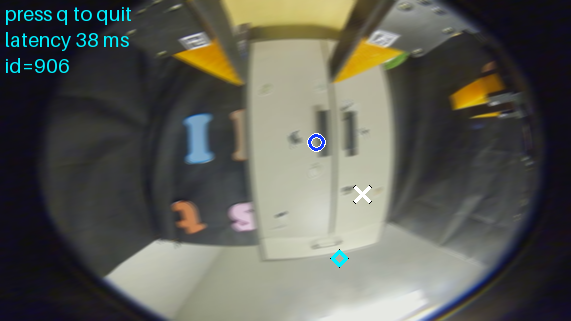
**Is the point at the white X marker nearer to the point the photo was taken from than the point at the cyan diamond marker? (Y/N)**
Y

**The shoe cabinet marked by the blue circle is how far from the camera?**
501 mm

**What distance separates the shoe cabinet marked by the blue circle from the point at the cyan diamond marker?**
1948 mm

